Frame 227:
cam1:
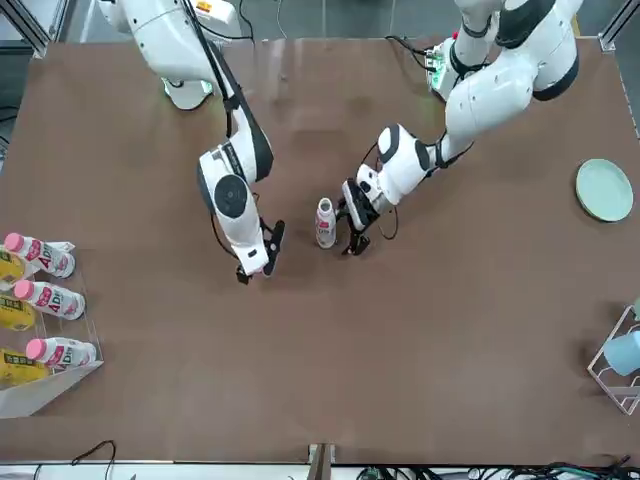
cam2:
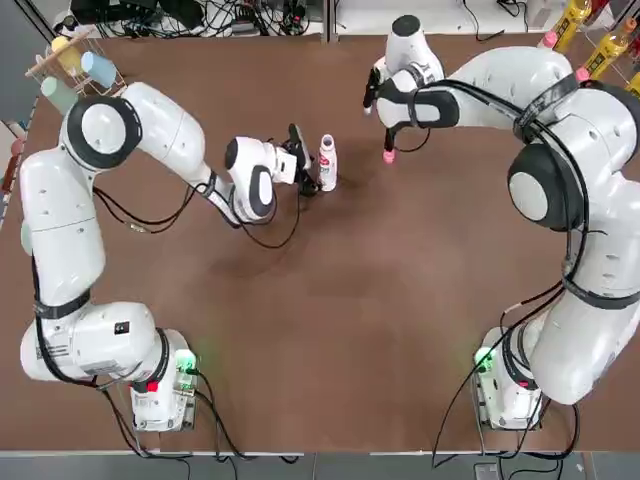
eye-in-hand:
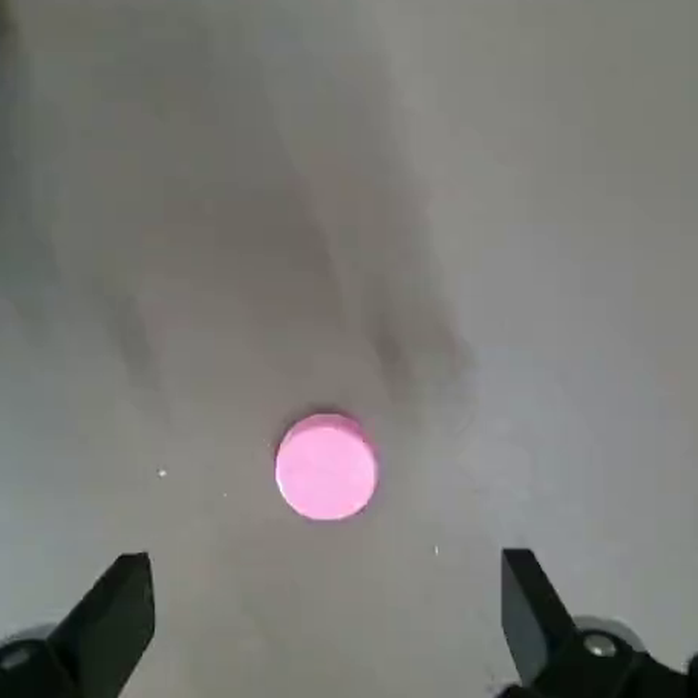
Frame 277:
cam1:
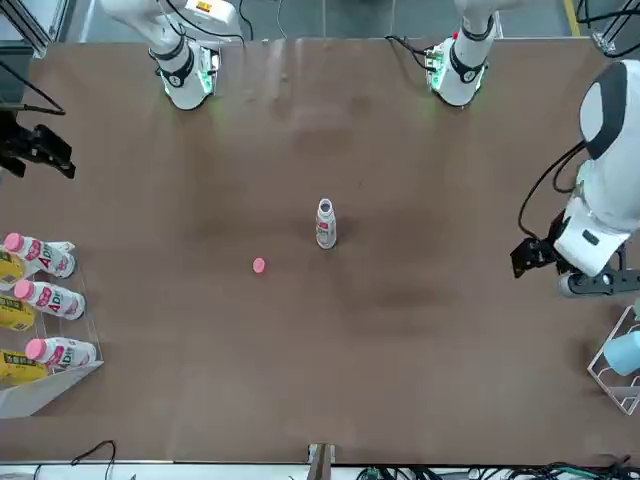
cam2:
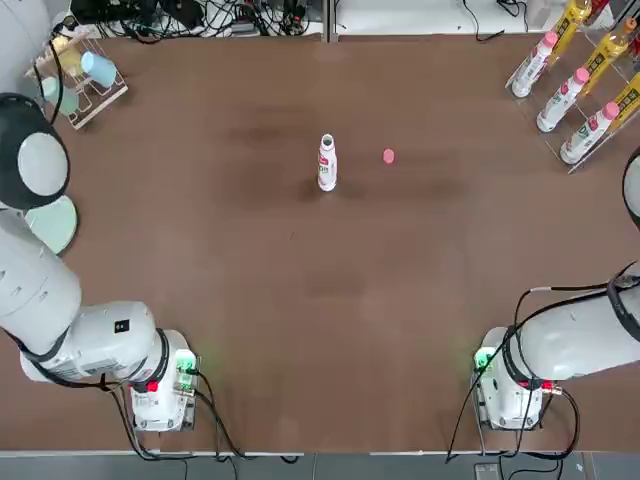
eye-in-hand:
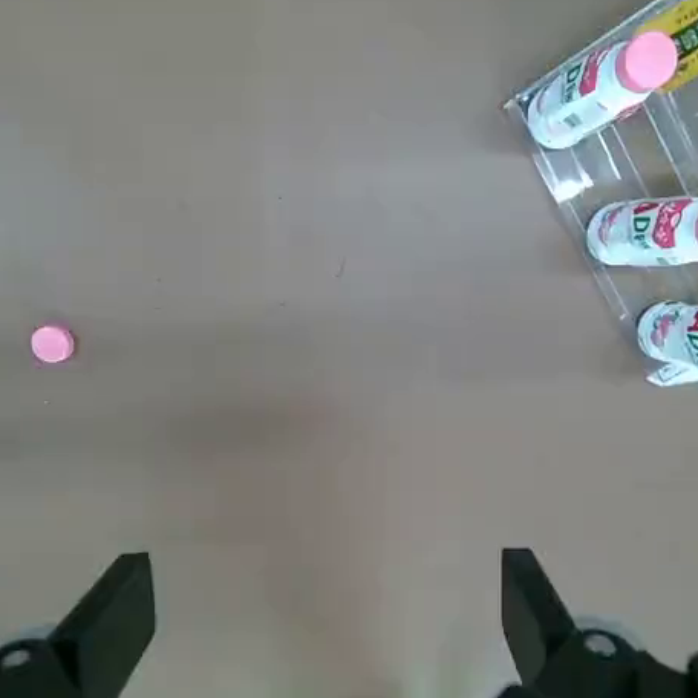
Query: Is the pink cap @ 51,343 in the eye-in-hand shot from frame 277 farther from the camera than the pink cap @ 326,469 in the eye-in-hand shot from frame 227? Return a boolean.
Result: true
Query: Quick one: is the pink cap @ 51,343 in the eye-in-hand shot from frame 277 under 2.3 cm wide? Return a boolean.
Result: false
